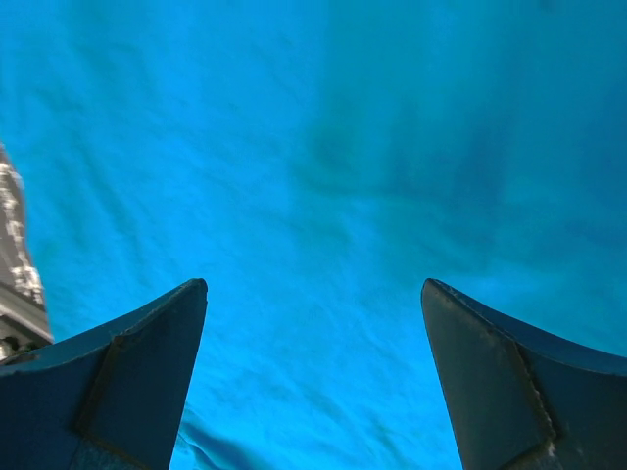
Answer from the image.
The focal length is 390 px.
In this image, the depth of the surface at x=571, y=54 is roughly 13.4 cm.
The surface at x=123, y=233 is at a depth of 29.7 cm.
Comparing the surface at x=592, y=110 and the surface at x=102, y=189, the smaller distance from the camera belongs to the surface at x=592, y=110.
The surface at x=5, y=252 appears at a camera distance of 42.7 cm.
The surface at x=566, y=206 sits 15.0 cm from the camera.
From the lens, the surface at x=548, y=305 is about 16.4 cm away.
